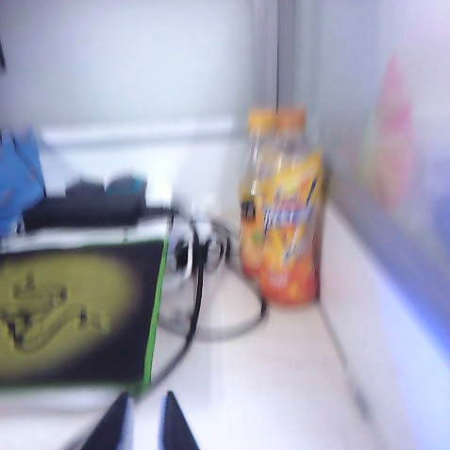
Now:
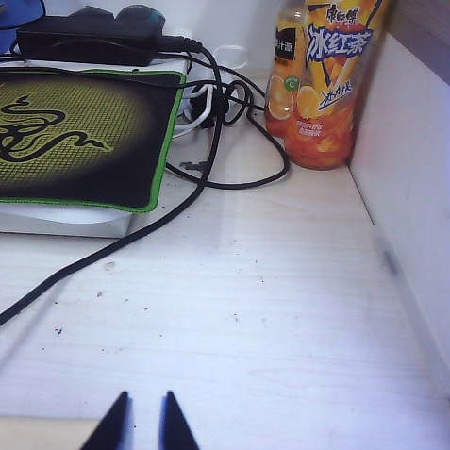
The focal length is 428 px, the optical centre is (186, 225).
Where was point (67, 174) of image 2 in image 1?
[73, 359]
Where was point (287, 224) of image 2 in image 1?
[269, 371]
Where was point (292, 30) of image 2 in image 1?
[251, 201]
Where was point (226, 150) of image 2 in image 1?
[210, 294]
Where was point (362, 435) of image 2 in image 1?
out of view
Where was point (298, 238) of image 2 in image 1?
[280, 385]
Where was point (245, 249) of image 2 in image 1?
[235, 403]
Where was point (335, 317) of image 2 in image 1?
out of view
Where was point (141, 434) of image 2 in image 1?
out of view
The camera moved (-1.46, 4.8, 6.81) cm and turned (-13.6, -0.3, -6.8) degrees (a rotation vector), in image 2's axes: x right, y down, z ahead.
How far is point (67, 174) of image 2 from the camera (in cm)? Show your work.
Match in image 1: (73, 359)
Lens distortion: small
With the camera's turn undone = (73, 359) rotated by (13.6, 0.3, 6.8) degrees = (71, 240)
Shift in y = 240 - 174 = 66 px
Pixels from centre = 240 - 225 = 15 px
Depth = (focal length * move down - pixels from centre * move ahead) / shift = (428 * 4.8 - 15 * 6.81) / 66 = (2054.4 - 102.15) / 66 = 1952.25 / 66 = 29.6 cm
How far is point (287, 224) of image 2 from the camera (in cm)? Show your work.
Match in image 1: (269, 371)
Lens distortion: small
With the camera's turn undone = (269, 371) rotated by (13.6, 0.3, 6.8) degrees = (256, 273)
Shift in y = 273 - 224 = 49 px
Pixels from centre = 273 - 225 = 48 px
Depth = (focal length * move down - pixels from centre * move ahead) / shift = (428 * 4.8 - 48 * 6.81) / 49 = (2054.4 - 326.88) / 49 = 1727.52 / 49 = 35.3 cm
